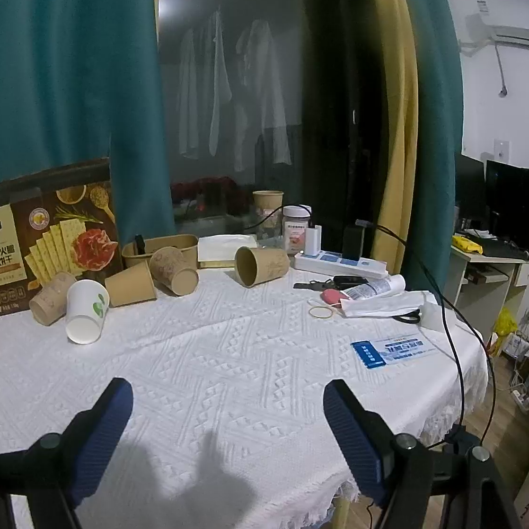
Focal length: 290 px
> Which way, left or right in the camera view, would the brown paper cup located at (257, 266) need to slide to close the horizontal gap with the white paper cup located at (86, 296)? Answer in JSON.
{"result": "left"}
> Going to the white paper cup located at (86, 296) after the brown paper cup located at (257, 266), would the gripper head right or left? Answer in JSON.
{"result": "left"}
